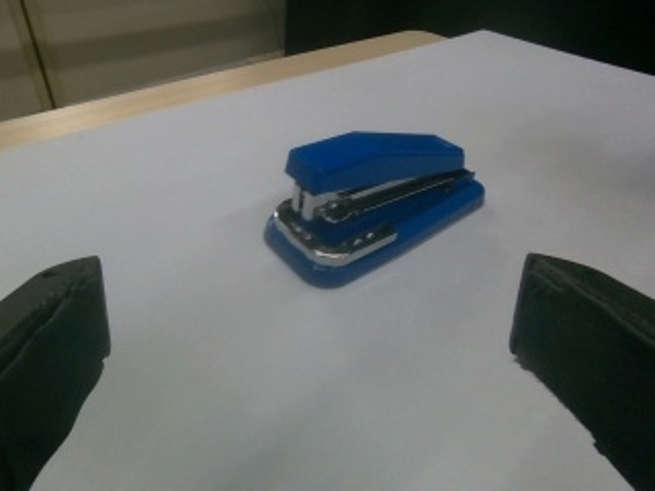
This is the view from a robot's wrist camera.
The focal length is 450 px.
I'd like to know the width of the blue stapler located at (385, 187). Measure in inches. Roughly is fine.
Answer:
Around 3 inches.
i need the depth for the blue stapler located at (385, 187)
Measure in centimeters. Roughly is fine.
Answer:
Around 23 centimeters.
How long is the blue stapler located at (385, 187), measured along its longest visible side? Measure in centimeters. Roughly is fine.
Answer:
Around 12 centimeters.
